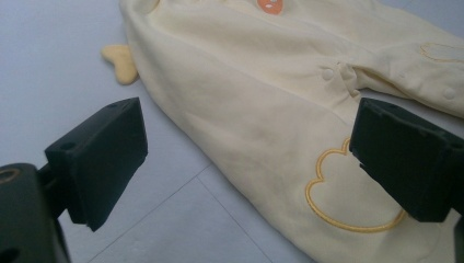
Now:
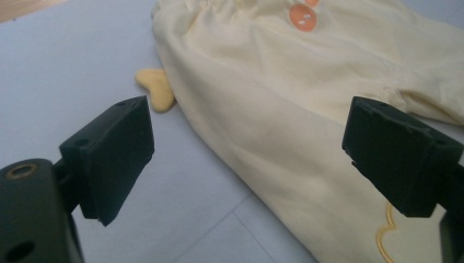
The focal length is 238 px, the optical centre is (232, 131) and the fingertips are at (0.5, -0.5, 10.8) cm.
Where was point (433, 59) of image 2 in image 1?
[388, 41]
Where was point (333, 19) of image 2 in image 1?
[299, 3]
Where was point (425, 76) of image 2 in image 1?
[378, 54]
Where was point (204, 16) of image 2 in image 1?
out of view
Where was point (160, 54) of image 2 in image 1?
[124, 29]
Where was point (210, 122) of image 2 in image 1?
[167, 92]
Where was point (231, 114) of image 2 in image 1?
[188, 83]
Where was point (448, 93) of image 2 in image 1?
[397, 69]
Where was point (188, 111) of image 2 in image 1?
[148, 82]
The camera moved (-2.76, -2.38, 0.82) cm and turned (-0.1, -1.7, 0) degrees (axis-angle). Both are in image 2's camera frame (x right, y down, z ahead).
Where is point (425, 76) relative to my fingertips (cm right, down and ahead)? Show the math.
Match in image 1: (378, 54)
Lens distortion: small
Without the rotation = (378, 54) rotated by (0.1, 1.7, 0) degrees = (388, 52)
Parallax in x = 388 - 425 = -37 px
Pixels from centre = 388 - 232 = 156 px
Depth = (focal length * move right - pixels from centre * move ahead) / parallax = (238 * (-2.76) - 156 * 0.82) / (-37) = (-656.88 - 127.92) / (-37) = -784.8 / (-37) = 21.2 cm
Right of the camera ≈ 17.4 cm
Down from the camera ≈ -5.0 cm
Offset = (right, down, depth) - fingertips = (17.4, -5.0, 21.2) - (0.5, -0.5, 10.8) = (16.9, -4.5, 10.4) cm
Between the fingers? no
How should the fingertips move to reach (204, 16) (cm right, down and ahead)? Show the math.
Match in image 1: out of view, so can't triangulate
Depth ≈ 21.6 cm
Right of the camera = (x - centre x) * depth / focal length = (204 - 232) * 21.6 / 238 = -2.5 cm
Down from the camera = (y - centre y) * depth / focal length = (16 - 131) * 21.6 / 238 = -10.4 cm
Offset = (right, down, depth) - fingertips = (-2.5, -10.4, 21.6) - (0.5, -0.5, 10.8) = (-3.0, -9.9, 10.8) cm
Between the fingers? no
